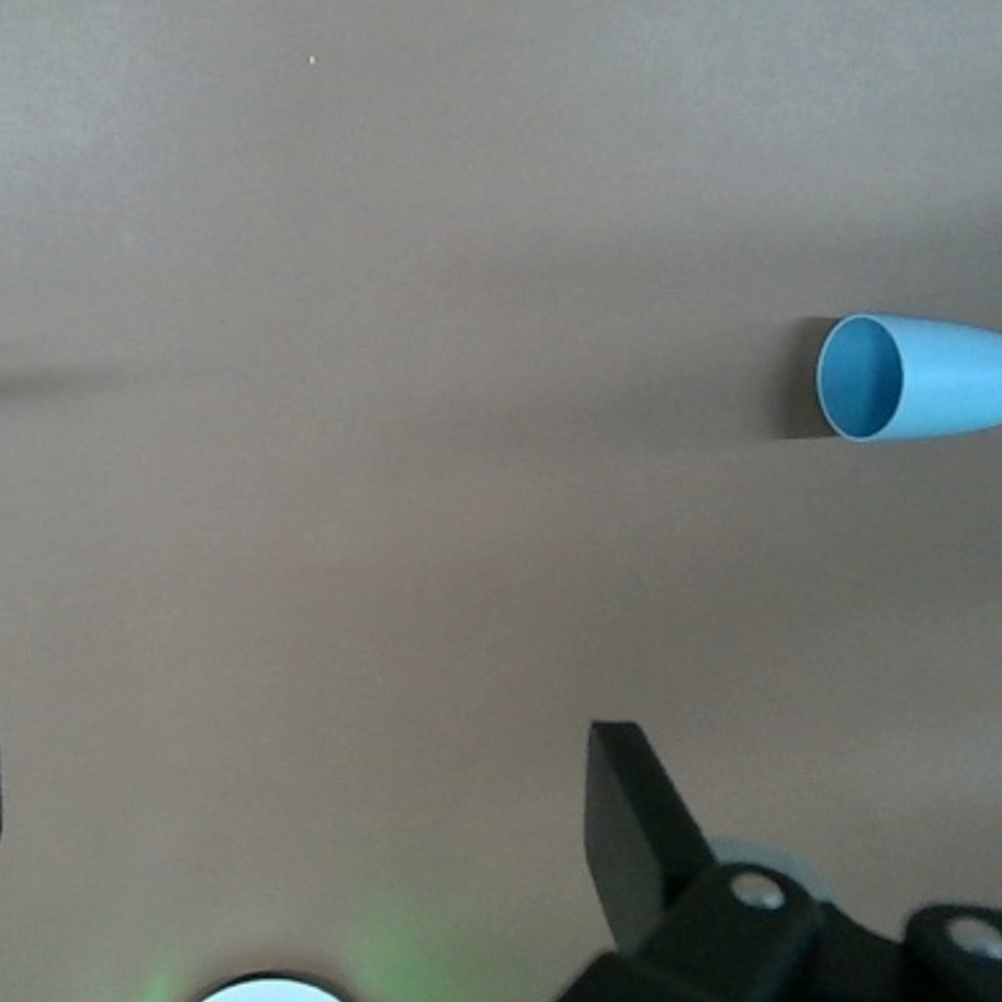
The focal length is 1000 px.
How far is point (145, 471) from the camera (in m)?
0.62
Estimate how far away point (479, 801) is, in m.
0.69
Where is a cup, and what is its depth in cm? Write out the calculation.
Position in the image: (897, 375)
Edges: (928, 321), (928, 437)
Apparent size = 437 - 321 = 116 px
Real size ≈ 6.9 cm
Distance = focal length · real size / apparent size = 1000 · 6.9 / 116 = 59.5 cm
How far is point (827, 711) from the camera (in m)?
0.70
